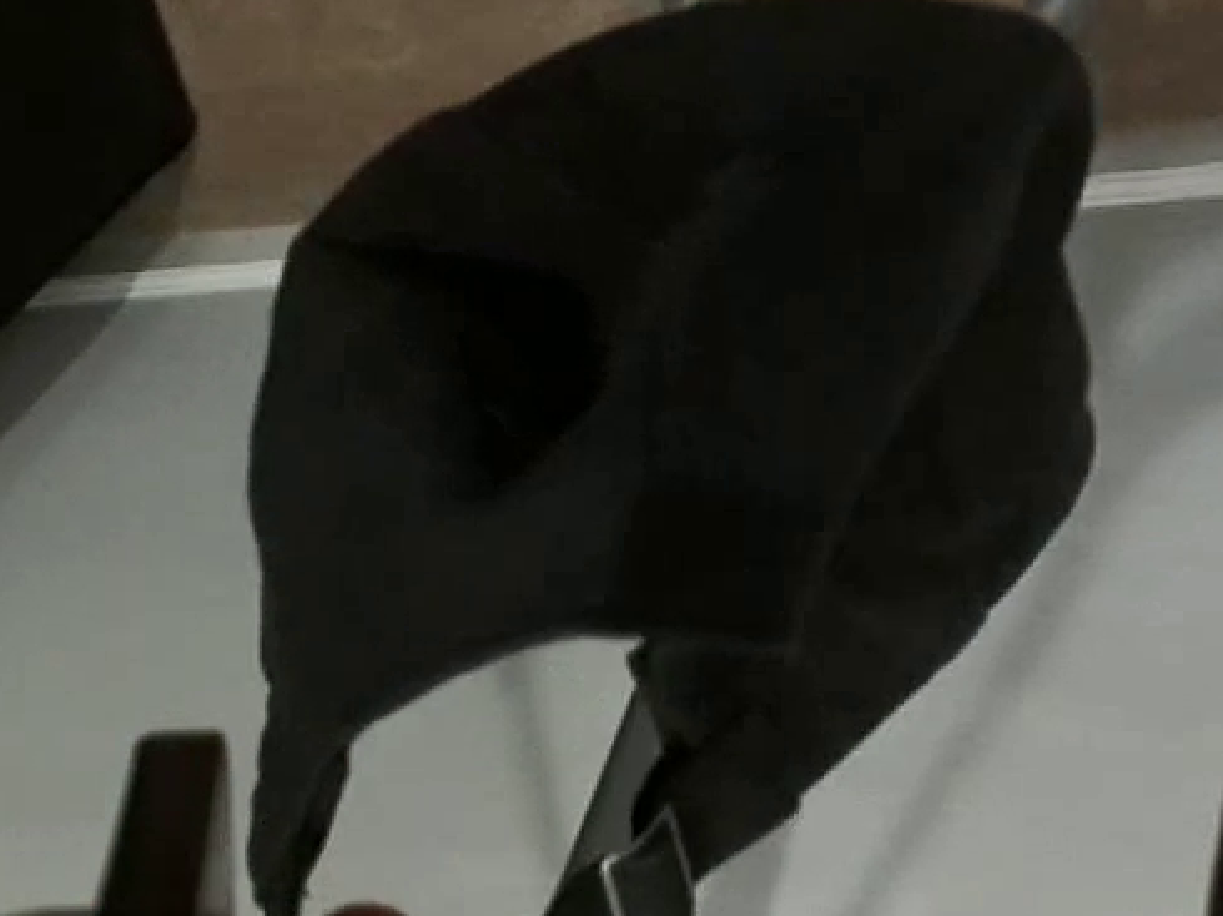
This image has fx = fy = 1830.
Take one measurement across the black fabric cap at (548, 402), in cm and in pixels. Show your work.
Actual size ≈ 13.8 cm
Opposite edges: (320, 209), (903, 703)
Apparent size = √((903 - 320)² + (703 - 209)²) = 764 px
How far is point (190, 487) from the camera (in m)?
1.248
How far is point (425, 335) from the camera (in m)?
0.287
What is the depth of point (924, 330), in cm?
27.3
